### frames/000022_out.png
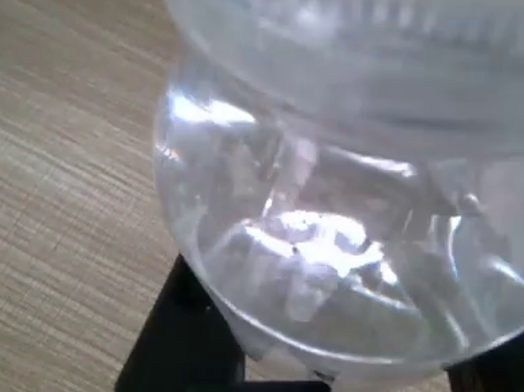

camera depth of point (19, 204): 214 millimeters
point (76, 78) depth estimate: 237 millimeters
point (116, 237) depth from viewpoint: 208 millimeters
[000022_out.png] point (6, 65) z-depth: 239 millimeters
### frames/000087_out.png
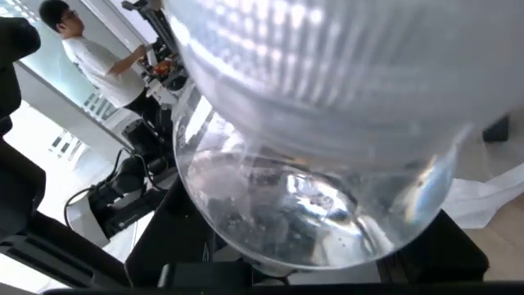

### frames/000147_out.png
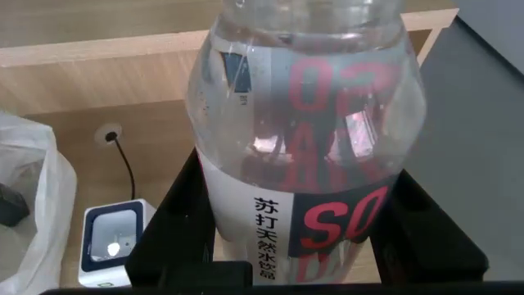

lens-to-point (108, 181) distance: 505 millimeters
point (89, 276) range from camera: 357 millimeters
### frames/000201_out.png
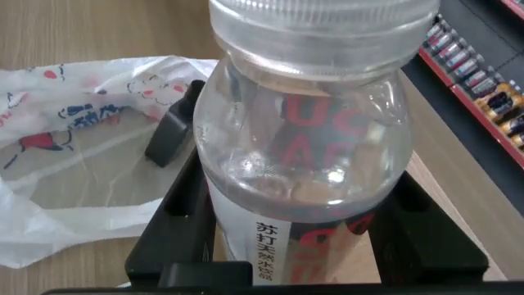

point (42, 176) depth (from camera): 288 millimeters
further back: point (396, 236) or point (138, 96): point (138, 96)
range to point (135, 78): 355 millimeters
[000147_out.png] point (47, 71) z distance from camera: 518 millimeters
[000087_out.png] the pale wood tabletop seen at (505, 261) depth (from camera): 369 millimeters
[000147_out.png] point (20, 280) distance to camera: 334 millimeters
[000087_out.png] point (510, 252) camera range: 372 millimeters
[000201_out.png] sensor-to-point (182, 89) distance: 375 millimeters
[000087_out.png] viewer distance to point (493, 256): 378 millimeters
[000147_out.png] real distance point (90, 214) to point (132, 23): 282 millimeters
